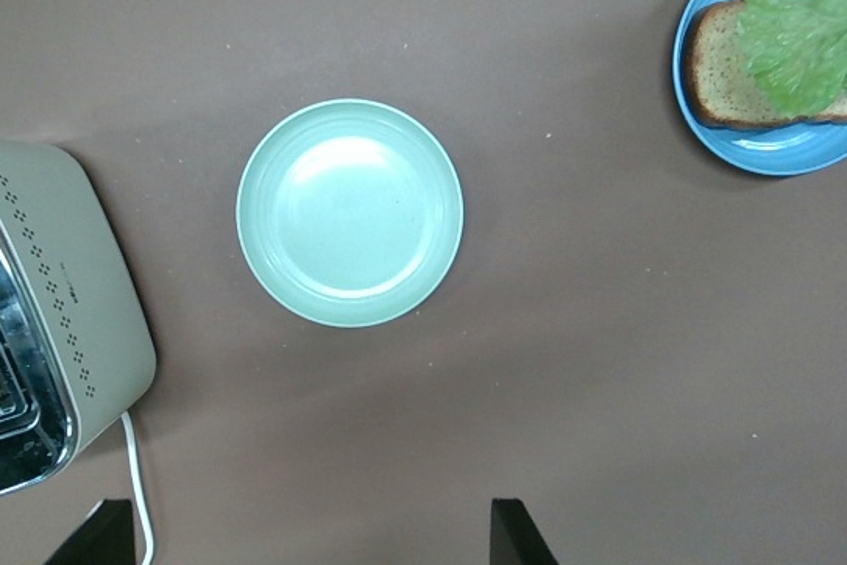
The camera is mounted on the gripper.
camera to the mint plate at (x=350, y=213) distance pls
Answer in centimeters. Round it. 55 centimeters
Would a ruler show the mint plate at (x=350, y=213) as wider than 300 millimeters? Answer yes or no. no
